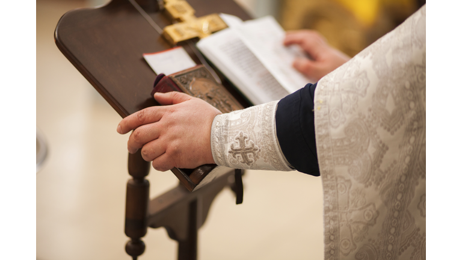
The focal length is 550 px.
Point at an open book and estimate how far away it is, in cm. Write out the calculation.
Pixel: (254, 58)
Endpoints: (217, 32), (301, 87)
Apparent size = √((301 - 217)² + (87 - 32)²) = 100 px
True size ≈ 21.0 cm
Distance from the camera = focal length · true size / apparent size = 550 · 21.0 / 100 = 115.5 cm
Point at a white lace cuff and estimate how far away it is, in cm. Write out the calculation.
Pixel: (248, 139)
Endpoints: (211, 130), (280, 147)
Apparent size = √((280 - 211)² + (147 - 130)²) = 71 px
True size ≈ 11.3 cm
Distance from the camera = focal length · true size / apparent size = 550 · 11.3 / 71 = 87.5 cm
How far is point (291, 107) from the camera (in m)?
0.852
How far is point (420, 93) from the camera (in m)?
0.799
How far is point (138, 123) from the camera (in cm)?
89.0
